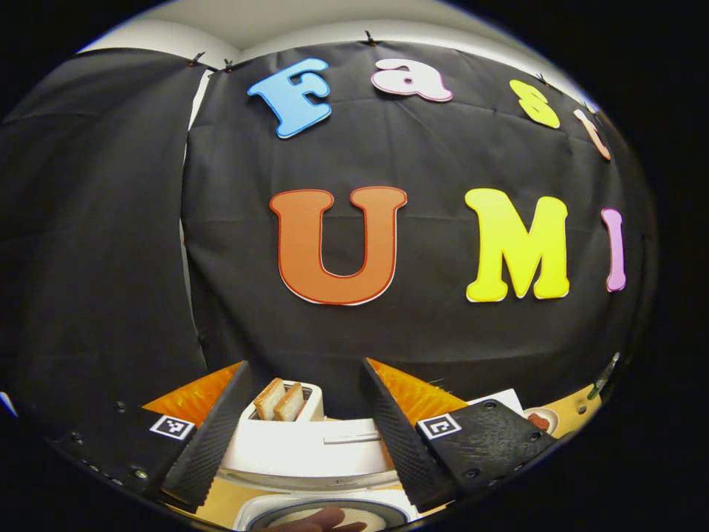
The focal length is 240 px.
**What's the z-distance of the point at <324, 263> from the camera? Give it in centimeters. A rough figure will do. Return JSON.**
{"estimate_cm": 53}

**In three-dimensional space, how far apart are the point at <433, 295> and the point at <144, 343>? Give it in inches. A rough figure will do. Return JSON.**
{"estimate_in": 29}

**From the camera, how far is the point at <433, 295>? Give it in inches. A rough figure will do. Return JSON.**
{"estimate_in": 20}

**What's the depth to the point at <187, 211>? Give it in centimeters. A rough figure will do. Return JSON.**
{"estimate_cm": 52}

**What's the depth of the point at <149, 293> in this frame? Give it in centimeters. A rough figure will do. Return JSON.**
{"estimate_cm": 41}

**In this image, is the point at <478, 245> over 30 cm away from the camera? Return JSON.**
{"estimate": true}

